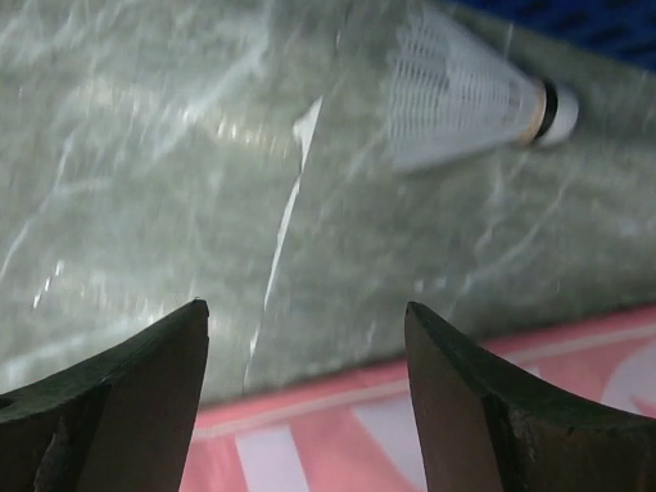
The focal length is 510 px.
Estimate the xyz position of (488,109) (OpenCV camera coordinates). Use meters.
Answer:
(0.069, -0.058, 0.217)

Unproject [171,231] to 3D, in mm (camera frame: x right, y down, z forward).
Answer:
(-75, -7, 239)

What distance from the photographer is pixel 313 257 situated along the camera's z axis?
240 millimetres

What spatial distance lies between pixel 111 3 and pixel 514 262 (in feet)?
0.724

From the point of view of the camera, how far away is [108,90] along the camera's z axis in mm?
231

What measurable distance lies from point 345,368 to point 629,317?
129 mm

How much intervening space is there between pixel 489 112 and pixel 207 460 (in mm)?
206

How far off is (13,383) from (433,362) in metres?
0.234

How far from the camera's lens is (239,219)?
238mm

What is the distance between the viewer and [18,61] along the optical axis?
0.230 meters

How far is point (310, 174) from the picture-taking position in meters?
0.235

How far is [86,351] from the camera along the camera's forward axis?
24.7cm

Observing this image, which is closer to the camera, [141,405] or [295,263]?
[141,405]

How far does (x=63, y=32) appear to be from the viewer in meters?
0.228

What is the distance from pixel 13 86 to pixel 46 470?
0.739 feet

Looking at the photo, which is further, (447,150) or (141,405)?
(447,150)

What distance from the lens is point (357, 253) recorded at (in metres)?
0.240

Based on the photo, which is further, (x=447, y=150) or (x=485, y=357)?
(x=447, y=150)

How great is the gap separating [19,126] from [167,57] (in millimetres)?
78

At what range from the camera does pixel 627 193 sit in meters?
0.235

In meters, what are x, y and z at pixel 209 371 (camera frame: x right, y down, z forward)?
(-0.058, 0.062, 0.248)
